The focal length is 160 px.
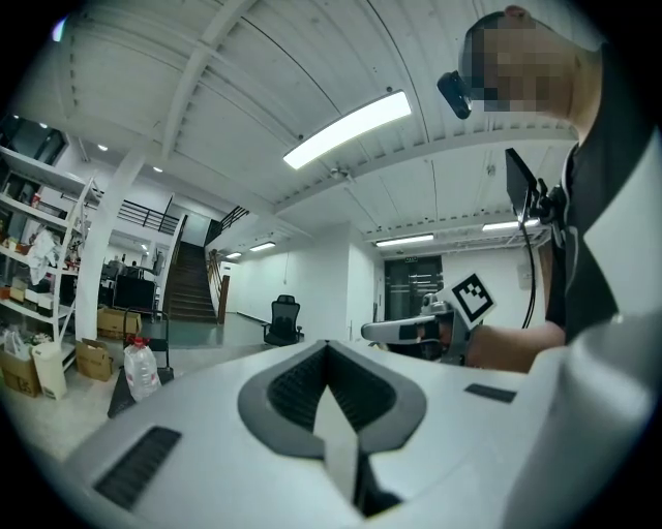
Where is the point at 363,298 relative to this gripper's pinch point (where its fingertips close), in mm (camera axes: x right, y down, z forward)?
(783, 704, 3418)

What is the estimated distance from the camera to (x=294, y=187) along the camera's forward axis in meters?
2.317

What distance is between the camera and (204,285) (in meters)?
4.211

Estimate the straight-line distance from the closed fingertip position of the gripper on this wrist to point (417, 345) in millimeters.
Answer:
156

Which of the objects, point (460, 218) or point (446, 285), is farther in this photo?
point (446, 285)

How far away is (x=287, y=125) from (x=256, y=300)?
4.808 meters

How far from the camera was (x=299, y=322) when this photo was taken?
3507mm

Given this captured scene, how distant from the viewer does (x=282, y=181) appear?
7.143 feet

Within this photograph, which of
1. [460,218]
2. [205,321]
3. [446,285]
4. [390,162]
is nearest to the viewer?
[390,162]

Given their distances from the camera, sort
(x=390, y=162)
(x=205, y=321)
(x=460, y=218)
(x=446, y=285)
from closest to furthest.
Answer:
(x=390, y=162), (x=460, y=218), (x=205, y=321), (x=446, y=285)

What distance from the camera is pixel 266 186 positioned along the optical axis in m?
2.299

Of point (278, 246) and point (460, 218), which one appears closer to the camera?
point (460, 218)

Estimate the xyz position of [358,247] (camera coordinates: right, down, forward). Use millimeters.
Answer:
(671, -420, 3566)

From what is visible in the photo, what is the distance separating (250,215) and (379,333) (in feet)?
13.378

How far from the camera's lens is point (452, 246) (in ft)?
12.337

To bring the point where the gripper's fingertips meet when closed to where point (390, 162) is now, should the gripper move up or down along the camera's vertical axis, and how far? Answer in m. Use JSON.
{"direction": "up", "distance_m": 1.254}

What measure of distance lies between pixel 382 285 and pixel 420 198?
10.440 ft

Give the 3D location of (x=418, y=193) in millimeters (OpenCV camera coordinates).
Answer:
(1434, -1162, 2191)

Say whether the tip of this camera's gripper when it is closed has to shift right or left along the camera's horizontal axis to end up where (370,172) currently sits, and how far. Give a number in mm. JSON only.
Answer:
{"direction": "right", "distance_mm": 492}

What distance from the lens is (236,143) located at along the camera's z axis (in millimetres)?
1452

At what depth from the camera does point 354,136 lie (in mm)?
1070

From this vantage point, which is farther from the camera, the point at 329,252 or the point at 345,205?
the point at 329,252

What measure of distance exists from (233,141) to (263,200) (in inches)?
49.24

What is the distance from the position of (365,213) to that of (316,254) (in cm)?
146.8

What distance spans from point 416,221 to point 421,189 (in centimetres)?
105.0

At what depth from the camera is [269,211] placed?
275.5 centimetres

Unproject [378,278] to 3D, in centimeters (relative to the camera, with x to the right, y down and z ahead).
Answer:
(146.2, 39.1, 456.5)
